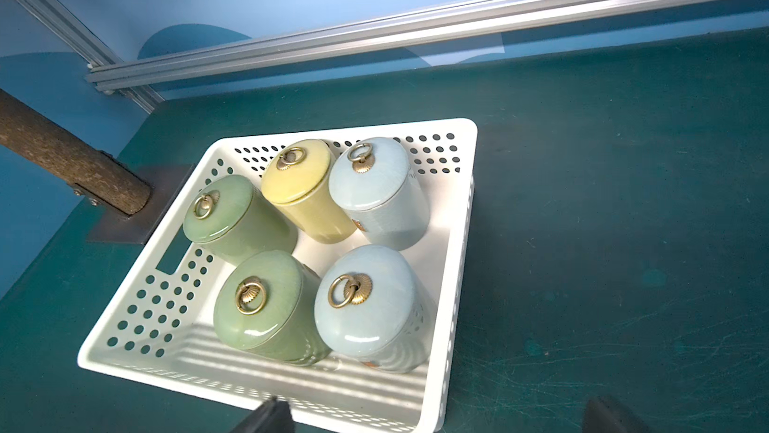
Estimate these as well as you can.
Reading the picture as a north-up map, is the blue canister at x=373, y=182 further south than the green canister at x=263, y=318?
no

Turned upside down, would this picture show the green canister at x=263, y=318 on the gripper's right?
yes

